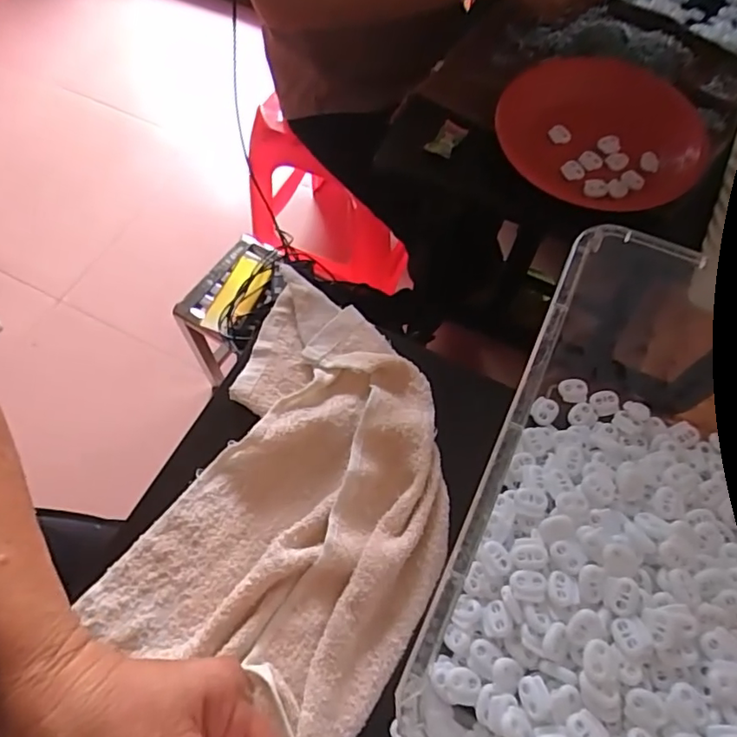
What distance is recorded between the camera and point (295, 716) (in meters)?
0.33

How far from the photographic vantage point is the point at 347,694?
339mm

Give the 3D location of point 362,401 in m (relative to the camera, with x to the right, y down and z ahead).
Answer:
(-0.004, 0.024, 0.414)

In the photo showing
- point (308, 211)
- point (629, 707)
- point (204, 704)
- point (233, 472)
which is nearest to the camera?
point (204, 704)

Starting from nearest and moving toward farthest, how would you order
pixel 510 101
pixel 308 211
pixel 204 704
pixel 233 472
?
pixel 204 704, pixel 233 472, pixel 510 101, pixel 308 211

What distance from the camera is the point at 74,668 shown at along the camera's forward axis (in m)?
0.24

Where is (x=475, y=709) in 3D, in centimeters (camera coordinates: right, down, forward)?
(6.3, 20.0, 32.7)

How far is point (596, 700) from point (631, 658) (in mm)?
31

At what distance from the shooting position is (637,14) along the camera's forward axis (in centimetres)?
65.5

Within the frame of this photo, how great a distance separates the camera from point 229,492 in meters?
0.40

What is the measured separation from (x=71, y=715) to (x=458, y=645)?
0.21 m

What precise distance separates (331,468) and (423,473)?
67 millimetres

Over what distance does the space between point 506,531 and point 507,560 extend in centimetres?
2.0

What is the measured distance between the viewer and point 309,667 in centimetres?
34.2

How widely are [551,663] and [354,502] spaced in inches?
6.09

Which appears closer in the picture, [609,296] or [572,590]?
[572,590]

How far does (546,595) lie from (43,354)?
4.328ft

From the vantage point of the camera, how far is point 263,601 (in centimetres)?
36.3

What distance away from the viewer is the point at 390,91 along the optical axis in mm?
850

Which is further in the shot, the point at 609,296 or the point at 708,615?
the point at 609,296

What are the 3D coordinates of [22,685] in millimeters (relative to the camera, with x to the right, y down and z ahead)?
(-142, 130, 229)

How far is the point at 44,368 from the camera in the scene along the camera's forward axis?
1.32 m

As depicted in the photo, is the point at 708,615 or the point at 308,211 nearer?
the point at 708,615
